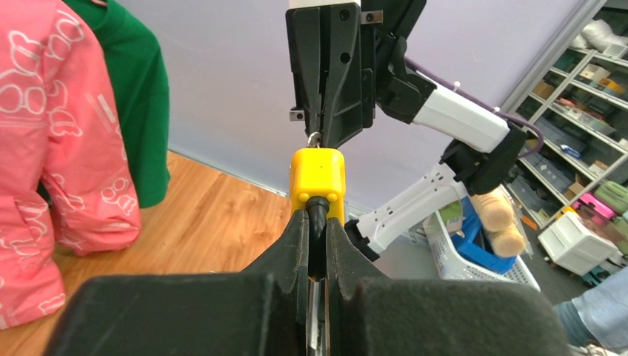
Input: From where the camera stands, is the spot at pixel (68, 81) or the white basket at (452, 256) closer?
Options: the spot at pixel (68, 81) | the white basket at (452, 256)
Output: the spot at pixel (68, 81)
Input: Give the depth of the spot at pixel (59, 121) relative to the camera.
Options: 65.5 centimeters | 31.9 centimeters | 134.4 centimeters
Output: 31.9 centimeters
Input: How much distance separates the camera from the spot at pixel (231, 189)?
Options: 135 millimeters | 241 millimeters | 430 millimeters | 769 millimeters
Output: 769 millimeters
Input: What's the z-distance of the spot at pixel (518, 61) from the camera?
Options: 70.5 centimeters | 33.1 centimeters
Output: 70.5 centimeters
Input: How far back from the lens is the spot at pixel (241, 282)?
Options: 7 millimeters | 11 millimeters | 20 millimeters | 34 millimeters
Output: 34 millimeters
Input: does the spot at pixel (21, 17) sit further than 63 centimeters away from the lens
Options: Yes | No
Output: No
